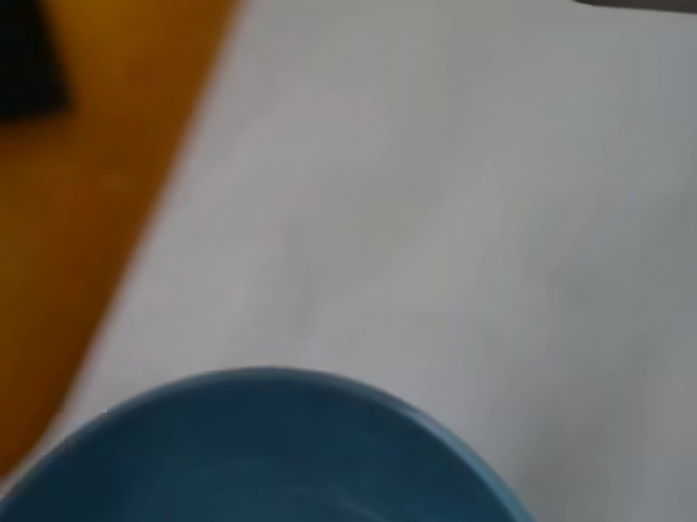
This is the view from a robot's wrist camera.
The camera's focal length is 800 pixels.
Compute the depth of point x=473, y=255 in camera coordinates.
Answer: 41.1 cm
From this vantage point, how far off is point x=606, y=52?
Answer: 47.4 cm
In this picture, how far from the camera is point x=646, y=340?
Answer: 34.4 cm
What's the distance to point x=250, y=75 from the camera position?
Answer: 60.8 cm
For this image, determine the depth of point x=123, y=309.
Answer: 48.8 cm
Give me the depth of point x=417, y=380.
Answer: 37.5 cm
